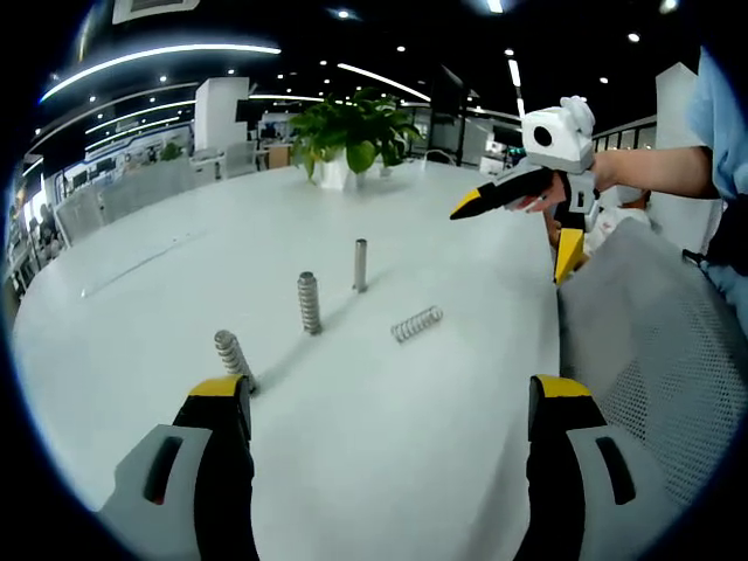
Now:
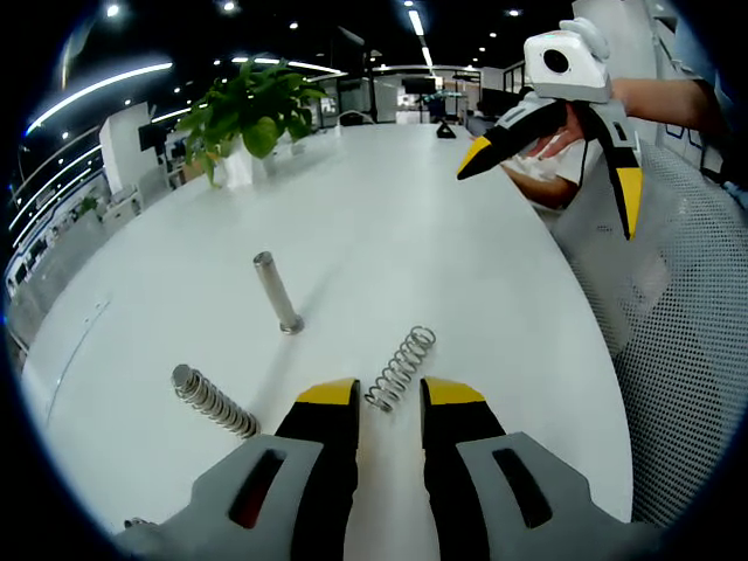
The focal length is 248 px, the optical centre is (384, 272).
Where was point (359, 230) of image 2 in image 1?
[419, 250]
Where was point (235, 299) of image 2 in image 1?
[323, 265]
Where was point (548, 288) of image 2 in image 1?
[533, 319]
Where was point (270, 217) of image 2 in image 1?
[356, 222]
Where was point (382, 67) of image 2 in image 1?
[477, 108]
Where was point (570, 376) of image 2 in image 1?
[522, 370]
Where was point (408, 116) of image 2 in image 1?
[492, 164]
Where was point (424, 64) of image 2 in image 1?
[517, 116]
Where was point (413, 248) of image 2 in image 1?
[450, 270]
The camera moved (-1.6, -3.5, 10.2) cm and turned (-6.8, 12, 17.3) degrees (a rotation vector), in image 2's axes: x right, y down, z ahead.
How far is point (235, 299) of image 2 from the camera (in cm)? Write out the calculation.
In image 1: (323, 265)
Lens distortion: too large to triangulate
Depth: about 18.6 cm
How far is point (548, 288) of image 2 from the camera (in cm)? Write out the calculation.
In image 1: (533, 319)
Lens distortion: too large to triangulate
Depth: about 17.1 cm
